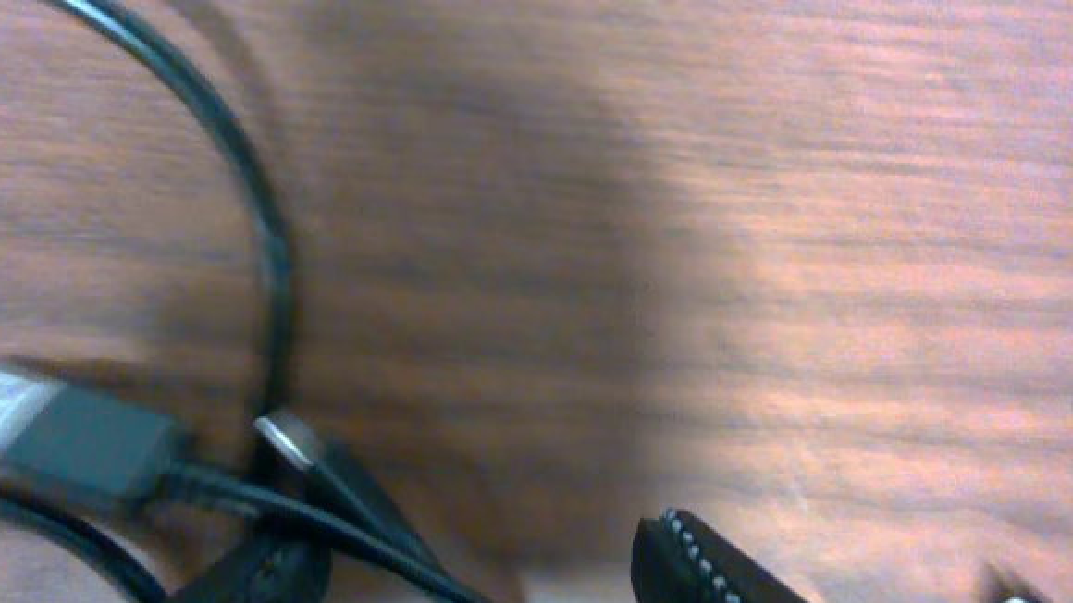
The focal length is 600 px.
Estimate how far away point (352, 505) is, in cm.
9.6
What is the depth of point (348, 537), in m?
0.09
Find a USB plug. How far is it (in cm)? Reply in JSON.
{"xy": [93, 446], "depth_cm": 9.2}
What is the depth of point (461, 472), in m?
0.10
